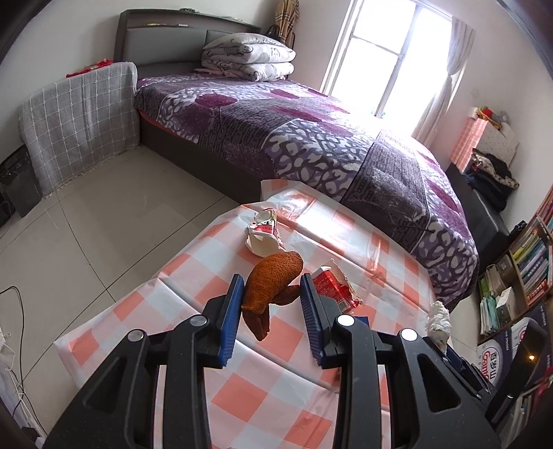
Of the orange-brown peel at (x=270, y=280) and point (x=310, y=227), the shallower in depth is the orange-brown peel at (x=270, y=280).
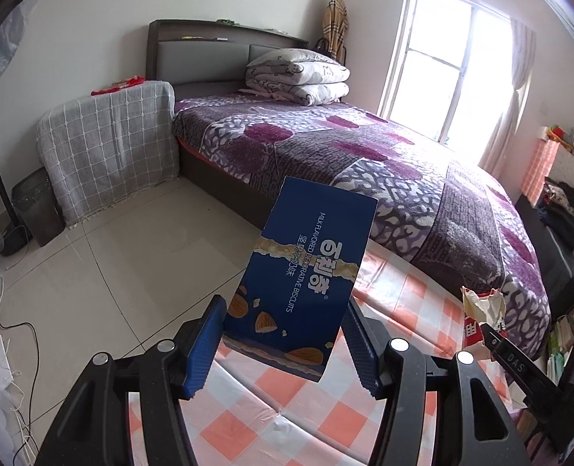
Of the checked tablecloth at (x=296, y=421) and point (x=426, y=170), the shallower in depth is the checked tablecloth at (x=296, y=421).
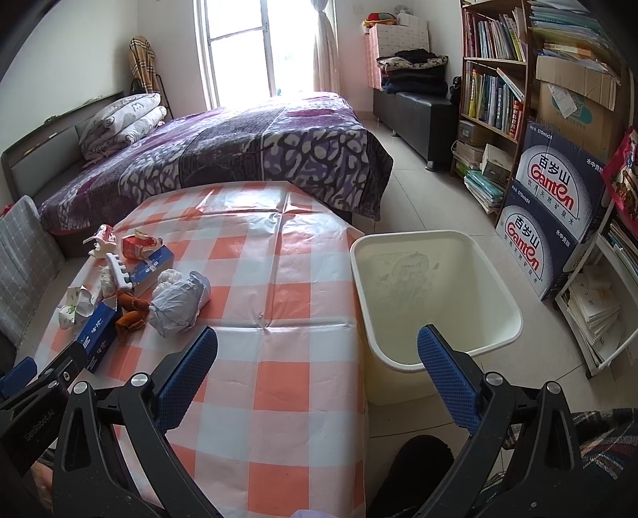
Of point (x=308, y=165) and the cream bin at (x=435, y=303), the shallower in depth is the cream bin at (x=435, y=303).
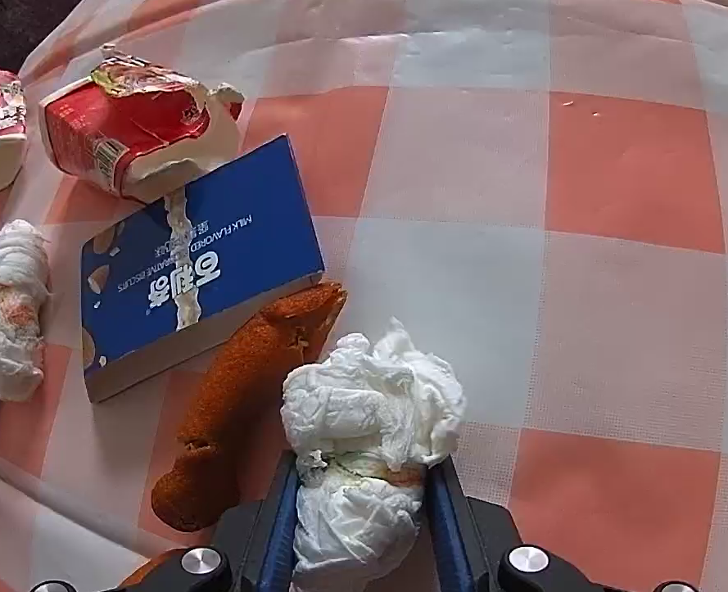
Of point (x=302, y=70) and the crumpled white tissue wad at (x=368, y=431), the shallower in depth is the crumpled white tissue wad at (x=368, y=431).
